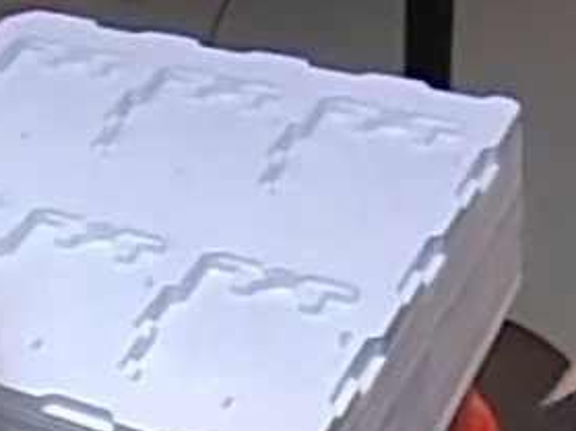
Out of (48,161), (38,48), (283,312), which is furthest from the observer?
(38,48)

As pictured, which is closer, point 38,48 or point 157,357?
point 157,357

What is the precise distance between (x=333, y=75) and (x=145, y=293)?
18.9 cm

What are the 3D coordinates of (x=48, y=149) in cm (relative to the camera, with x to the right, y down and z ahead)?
(-13.0, -3.6, 75.9)

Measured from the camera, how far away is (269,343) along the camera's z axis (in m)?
0.64

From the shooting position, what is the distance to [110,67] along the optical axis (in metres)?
0.82

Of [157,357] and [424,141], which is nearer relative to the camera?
[157,357]

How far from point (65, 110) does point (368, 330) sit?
0.26m

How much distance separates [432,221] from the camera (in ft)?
2.26

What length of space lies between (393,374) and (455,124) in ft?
0.55

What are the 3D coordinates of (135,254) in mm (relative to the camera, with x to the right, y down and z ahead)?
(-75, 19, 692)

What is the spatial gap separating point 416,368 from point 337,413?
0.264ft

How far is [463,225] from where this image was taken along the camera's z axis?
27.47 inches

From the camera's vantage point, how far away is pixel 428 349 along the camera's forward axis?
0.68m

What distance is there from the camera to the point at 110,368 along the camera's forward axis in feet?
2.04

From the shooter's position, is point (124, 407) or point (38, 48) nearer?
point (124, 407)

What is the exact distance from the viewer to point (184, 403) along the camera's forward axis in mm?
603

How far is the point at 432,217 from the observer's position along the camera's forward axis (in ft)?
2.27

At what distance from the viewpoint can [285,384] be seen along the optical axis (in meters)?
0.61

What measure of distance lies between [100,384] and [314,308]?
0.358 ft

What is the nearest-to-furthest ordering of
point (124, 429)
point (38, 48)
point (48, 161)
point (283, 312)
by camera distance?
1. point (124, 429)
2. point (283, 312)
3. point (48, 161)
4. point (38, 48)

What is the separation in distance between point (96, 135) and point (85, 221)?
7.7 centimetres

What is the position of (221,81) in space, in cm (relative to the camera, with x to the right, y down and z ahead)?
(-3.8, -7.6, 80.3)
